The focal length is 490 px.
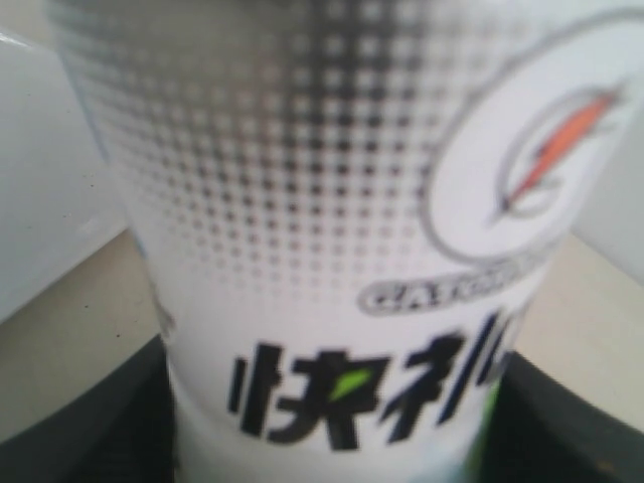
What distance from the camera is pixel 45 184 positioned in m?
0.221

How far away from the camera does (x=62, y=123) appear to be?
0.862 ft

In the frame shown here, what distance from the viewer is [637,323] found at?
303 mm

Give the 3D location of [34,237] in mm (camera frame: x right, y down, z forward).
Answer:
(-111, 6, 195)

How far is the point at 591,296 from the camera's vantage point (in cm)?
31.0

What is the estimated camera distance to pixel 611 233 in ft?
1.200

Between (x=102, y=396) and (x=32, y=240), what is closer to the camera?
(x=102, y=396)

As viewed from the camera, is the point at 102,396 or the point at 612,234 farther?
the point at 612,234

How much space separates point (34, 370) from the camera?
0.503 feet

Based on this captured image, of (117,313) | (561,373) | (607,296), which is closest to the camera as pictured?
(117,313)

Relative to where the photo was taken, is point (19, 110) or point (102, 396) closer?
point (102, 396)

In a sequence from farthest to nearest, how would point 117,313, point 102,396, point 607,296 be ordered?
point 607,296
point 117,313
point 102,396

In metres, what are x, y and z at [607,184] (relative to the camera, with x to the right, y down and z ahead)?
(0.209, -0.027, 0.366)

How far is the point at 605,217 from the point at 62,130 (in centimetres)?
36.2

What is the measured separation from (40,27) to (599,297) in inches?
16.23

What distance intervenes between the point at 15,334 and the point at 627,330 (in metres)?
0.307

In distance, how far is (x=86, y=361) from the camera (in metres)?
0.161

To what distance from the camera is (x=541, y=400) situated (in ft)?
0.263

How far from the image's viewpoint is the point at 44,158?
0.236 m

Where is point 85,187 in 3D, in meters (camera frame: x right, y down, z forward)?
(-0.108, -0.016, 0.228)
